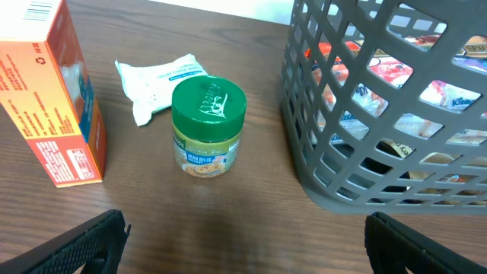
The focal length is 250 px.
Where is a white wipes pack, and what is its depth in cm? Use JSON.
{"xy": [149, 82], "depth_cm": 28.8}
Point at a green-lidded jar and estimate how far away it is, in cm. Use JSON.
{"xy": [208, 98], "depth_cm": 21.5}
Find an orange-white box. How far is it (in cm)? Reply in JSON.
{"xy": [48, 100], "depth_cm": 16.0}
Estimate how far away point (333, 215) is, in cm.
25.2
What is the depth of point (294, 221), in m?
0.241
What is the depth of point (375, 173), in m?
0.194
